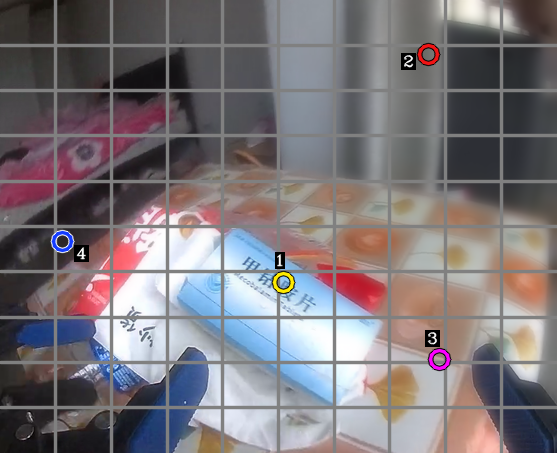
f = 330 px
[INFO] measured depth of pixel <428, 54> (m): 0.686
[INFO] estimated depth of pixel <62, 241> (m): 1.665
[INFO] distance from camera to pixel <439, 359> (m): 0.209
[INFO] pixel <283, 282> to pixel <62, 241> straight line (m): 1.965
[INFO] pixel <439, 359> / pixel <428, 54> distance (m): 0.761
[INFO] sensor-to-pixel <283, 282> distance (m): 0.206
